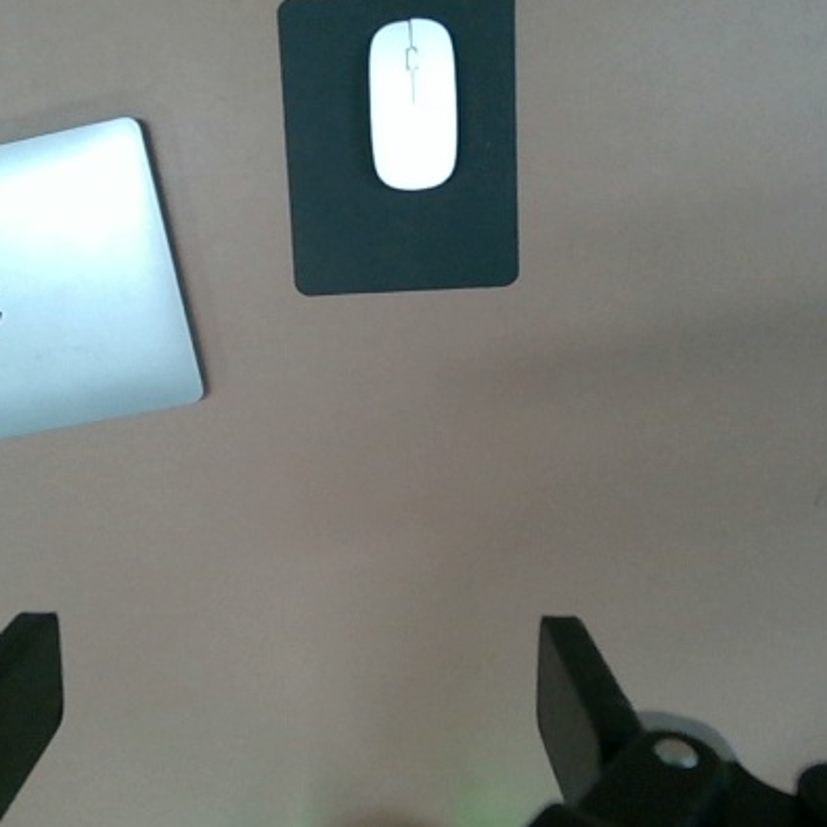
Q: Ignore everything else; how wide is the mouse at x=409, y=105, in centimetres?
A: Probably around 6.0 cm.
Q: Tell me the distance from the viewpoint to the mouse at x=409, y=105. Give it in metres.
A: 0.552 m or so.
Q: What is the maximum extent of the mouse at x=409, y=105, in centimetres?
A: It's 11.3 cm long.
